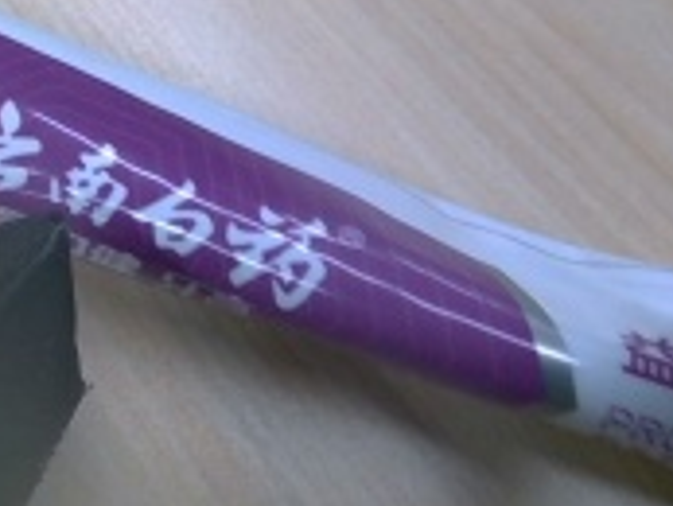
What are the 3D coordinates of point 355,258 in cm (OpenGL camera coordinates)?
(0.2, -0.1, -10.9)

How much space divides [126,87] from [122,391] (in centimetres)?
4.5

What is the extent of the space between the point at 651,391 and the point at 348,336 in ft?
0.122

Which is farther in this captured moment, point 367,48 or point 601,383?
point 367,48

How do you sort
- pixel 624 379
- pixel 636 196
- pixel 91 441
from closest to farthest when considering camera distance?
pixel 624 379 < pixel 91 441 < pixel 636 196

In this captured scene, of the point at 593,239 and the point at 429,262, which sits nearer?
the point at 429,262

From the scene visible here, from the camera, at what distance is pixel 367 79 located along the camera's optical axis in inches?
5.76

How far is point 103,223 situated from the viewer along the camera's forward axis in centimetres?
10.9

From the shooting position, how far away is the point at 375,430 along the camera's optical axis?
13.1cm

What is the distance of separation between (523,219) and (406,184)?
0.069 feet

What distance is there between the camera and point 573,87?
150 millimetres

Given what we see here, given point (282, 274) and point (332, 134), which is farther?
point (332, 134)

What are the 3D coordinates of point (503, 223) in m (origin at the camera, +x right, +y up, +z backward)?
(0.027, 0.005, -0.137)

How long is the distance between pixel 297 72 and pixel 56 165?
0.167ft

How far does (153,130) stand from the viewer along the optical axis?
11.3 cm

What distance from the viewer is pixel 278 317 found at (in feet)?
0.369

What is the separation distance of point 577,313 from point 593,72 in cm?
6.5

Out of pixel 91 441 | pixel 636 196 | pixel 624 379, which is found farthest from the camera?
pixel 636 196

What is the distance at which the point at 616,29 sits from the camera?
0.154m

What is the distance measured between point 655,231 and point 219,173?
77 millimetres

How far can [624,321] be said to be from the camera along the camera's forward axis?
0.100 metres

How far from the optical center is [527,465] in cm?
13.2

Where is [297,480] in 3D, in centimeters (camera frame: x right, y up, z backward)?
(-0.6, -3.4, -12.8)
